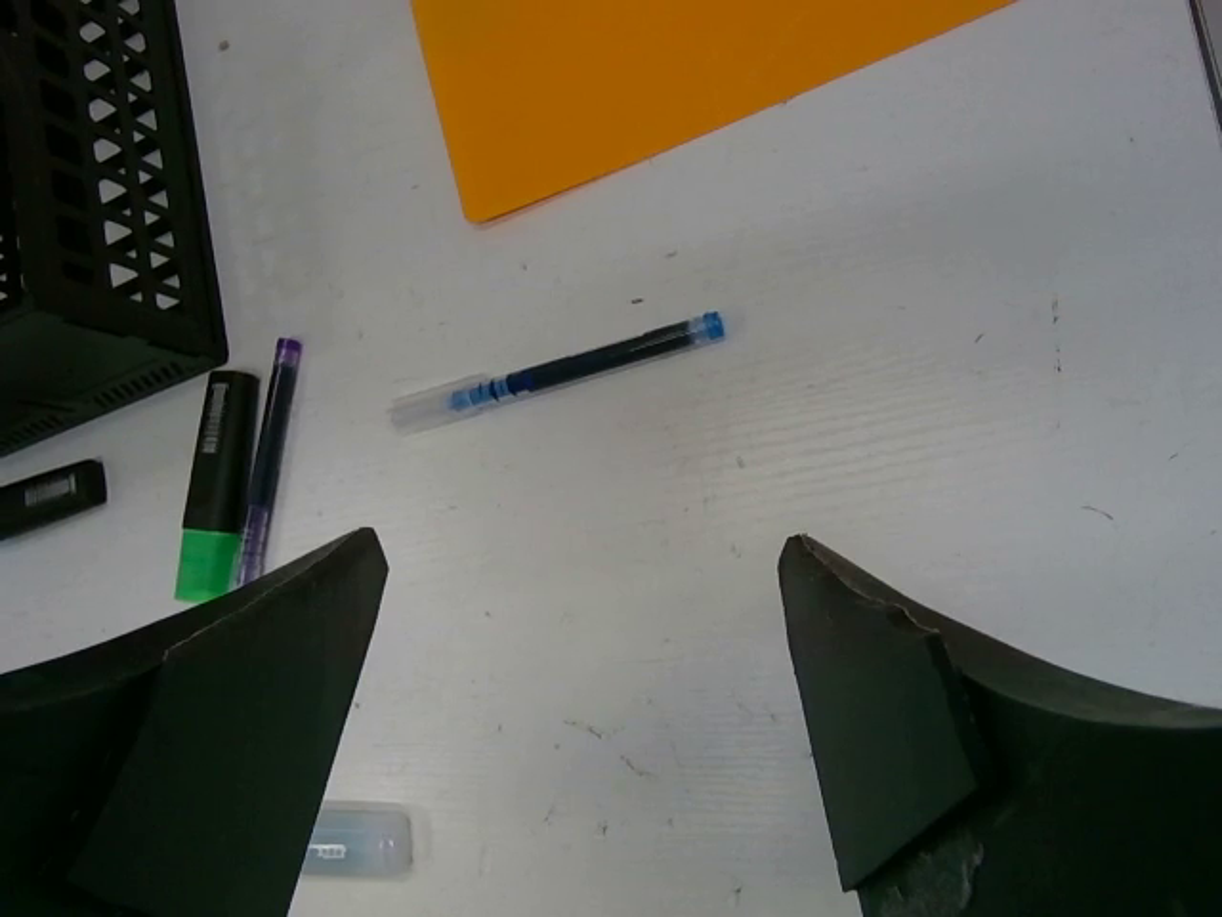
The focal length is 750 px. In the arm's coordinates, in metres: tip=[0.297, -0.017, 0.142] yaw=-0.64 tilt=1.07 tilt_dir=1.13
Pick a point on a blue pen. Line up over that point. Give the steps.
Blue pen: pixel (558, 369)
Where the gripper would land: (713, 564)
Offset right in the picture ≈ -0.058 m
Offset up in the picture ≈ 0.074 m
Picture right, in the arm's axes = (cos(yaw), sin(yaw)) = (cos(-0.64), sin(-0.64)) = (0.802, -0.597)
Picture up, in the arm's axes = (-sin(yaw), cos(yaw)) = (0.597, 0.802)
Move = offset right × picture right + offset up × picture up = -0.058 × (0.802, -0.597) + 0.074 × (0.597, 0.802) = (-0.002, 0.094) m
Goal = tip + move = (0.297, -0.017) + (-0.002, 0.094) = (0.295, 0.077) m
Distance to move = √((-0.002)² + 0.094²) = 0.094 m
Lined up before moving (within 0.02 m)? 0.094 ≥ 0.02, so no
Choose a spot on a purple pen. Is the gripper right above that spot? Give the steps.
Purple pen: pixel (270, 461)
Where the gripper would land: (713, 564)
Offset right in the picture ≈ -0.198 m
Offset up in the picture ≈ 0.045 m
Picture right, in the arm's axes = (cos(yaw), sin(yaw)) = (cos(-0.64), sin(-0.64)) = (0.802, -0.597)
Picture up, in the arm's axes = (-sin(yaw), cos(yaw)) = (0.597, 0.802)
Move = offset right × picture right + offset up × picture up = -0.198 × (0.802, -0.597) + 0.045 × (0.597, 0.802) = (-0.132, 0.154) m
Goal = tip + move = (0.297, -0.017) + (-0.132, 0.154) = (0.165, 0.137) m
Distance to move = √((-0.132)² + 0.154²) = 0.203 m
Lined up (within 0.02 m)? 0.203 ≥ 0.02, so no
